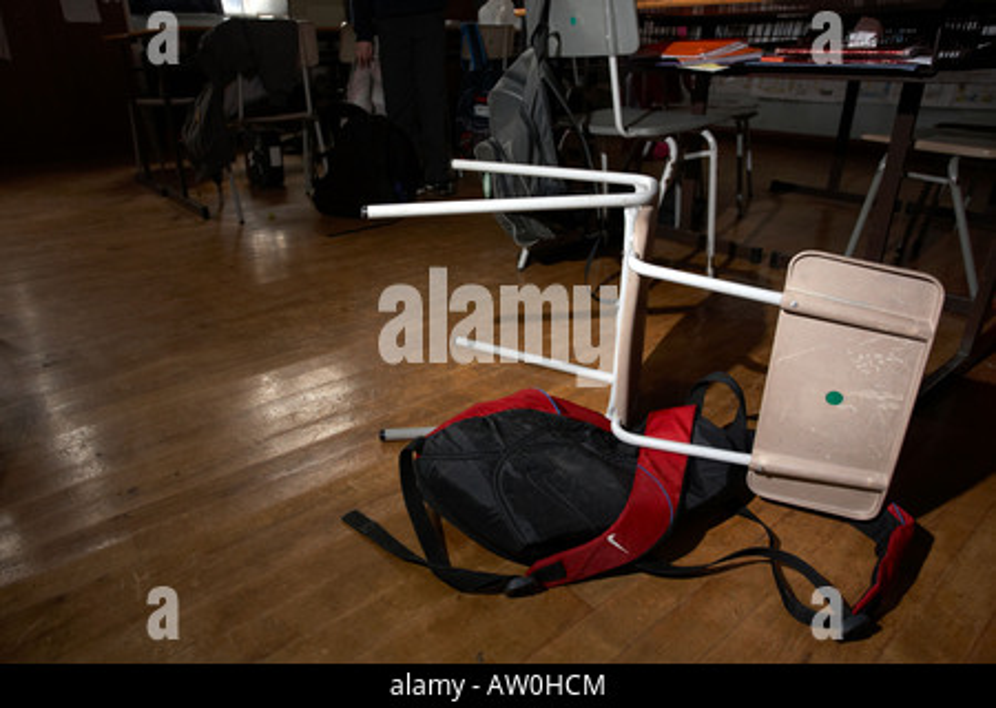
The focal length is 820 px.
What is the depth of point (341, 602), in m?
1.139
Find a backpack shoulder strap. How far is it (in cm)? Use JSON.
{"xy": [777, 558], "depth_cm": 117.6}
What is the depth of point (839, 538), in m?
1.260
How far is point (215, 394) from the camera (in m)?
1.665
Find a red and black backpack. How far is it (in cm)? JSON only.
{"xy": [592, 498], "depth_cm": 120.0}
